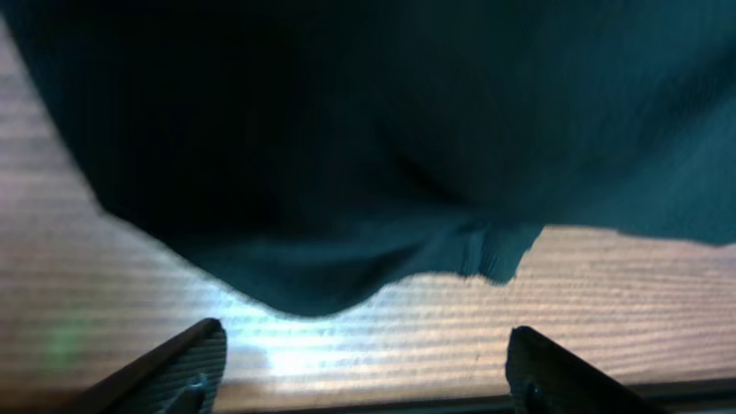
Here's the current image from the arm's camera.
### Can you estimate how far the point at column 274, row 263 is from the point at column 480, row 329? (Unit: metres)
0.099 m

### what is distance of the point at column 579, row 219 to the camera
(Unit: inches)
5.7 in

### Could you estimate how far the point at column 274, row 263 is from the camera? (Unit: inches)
4.8 in

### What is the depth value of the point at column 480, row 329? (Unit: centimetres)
16.8 cm

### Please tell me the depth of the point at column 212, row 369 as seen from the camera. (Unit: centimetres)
8.8 cm

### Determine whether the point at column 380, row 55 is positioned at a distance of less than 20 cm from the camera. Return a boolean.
true

